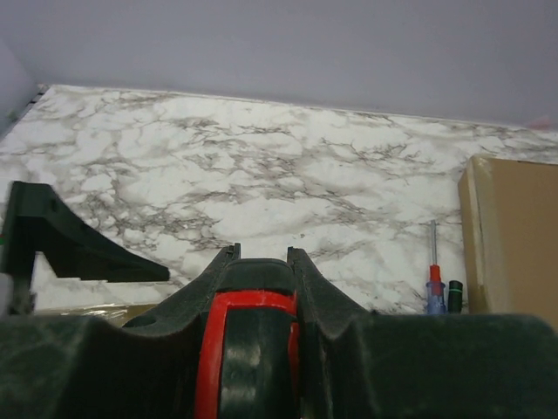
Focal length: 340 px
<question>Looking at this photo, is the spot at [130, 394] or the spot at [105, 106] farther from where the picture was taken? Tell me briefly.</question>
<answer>The spot at [105, 106] is farther.</answer>
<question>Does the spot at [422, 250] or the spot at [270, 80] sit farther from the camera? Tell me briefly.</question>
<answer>It would be the spot at [270, 80].</answer>
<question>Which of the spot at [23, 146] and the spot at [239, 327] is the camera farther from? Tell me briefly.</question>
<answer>The spot at [23, 146] is further.</answer>
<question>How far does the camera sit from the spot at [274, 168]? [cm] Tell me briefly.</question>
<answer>The spot at [274, 168] sits about 59.6 cm away.</answer>
